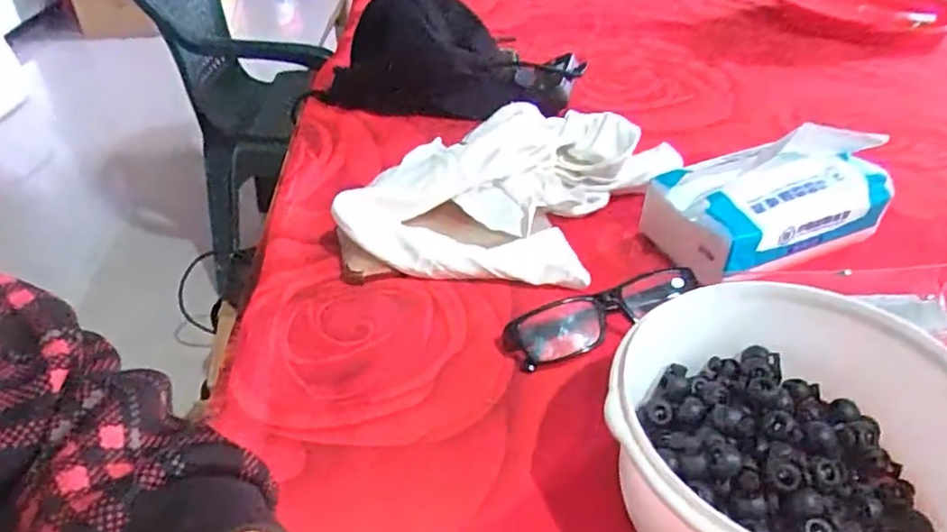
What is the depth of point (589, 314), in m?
0.401
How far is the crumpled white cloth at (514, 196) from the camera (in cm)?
51.4
